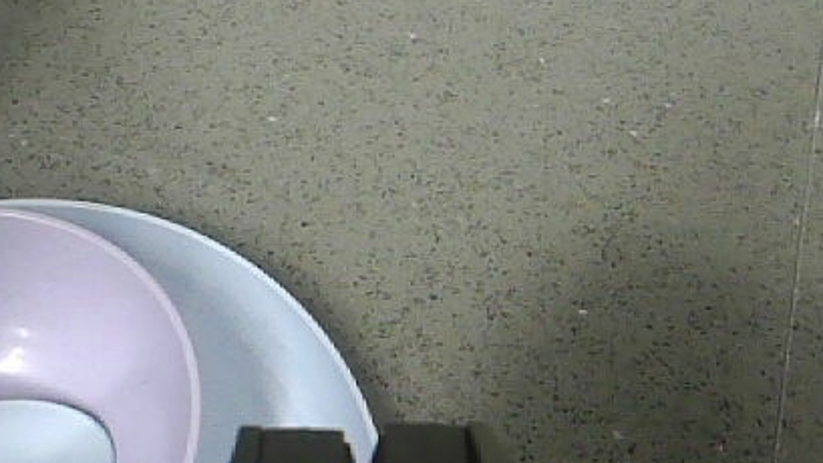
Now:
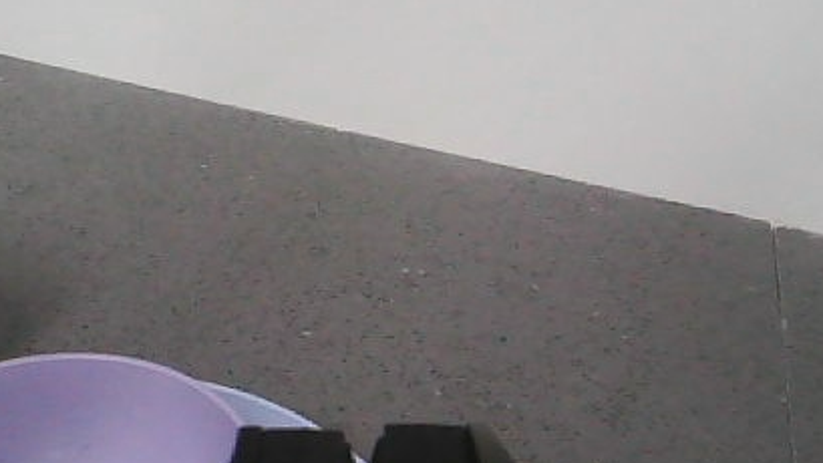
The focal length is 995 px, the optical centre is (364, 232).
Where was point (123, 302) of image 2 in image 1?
[60, 69]
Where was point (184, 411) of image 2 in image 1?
[112, 282]
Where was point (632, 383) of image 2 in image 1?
[633, 197]
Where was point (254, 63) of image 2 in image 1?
out of view
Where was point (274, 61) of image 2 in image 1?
out of view
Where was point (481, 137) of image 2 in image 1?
out of view
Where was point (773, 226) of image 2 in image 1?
out of view
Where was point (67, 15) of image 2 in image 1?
out of view
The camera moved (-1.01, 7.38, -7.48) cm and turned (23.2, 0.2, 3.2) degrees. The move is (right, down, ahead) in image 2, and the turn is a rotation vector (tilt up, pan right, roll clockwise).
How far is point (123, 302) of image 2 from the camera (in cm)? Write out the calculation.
Match in image 1: (60, 69)
Lens distortion: small
Corrected for the turn = (60, 69) rotated by (-23.2, -0.2, -3.2) degrees = (53, 496)
Disparity in y = 496 − 302 = 194 px
Pixels from centre = 496 − 232 = 264 px
Depth = (focal length × move down − pixels from centre × move ahead) / disparity = (995 × 7.38 − 264 × (-7.48)) / 194 = (7343.1 − (-1974.72)) / 194 = 9317.82 / 194 = 48.0 cm
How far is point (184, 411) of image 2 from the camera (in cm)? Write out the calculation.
Match in image 1: (112, 282)
Lens distortion: small
Corrected for the turn = (112, 282) rotated by (-23.2, -0.2, -3.2) degrees = (95, 736)
Disparity in y = 736 − 411 = 325 px
Pixels from centre = 736 − 232 = 504 px
Depth = (focal length × move down − pixels from centre × move ahead) / disparity = (995 × 7.38 − 504 × (-7.48)) / 325 = (7343.1 − (-3769.92)) / 325 = 11113.02 / 325 = 34.2 cm
